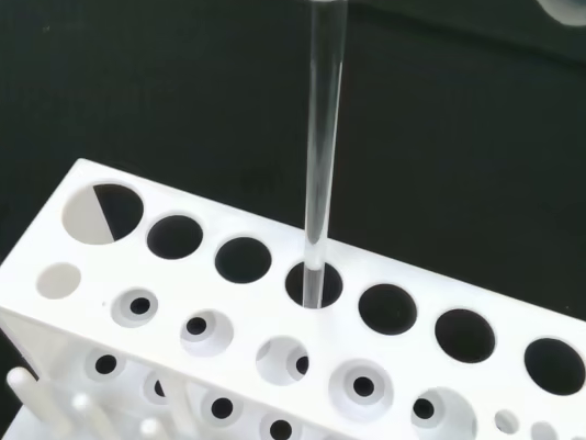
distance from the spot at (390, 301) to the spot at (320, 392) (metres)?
0.123

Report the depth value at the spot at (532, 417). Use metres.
0.227

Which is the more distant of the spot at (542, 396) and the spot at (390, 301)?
spot at (390, 301)

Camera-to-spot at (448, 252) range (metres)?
0.361

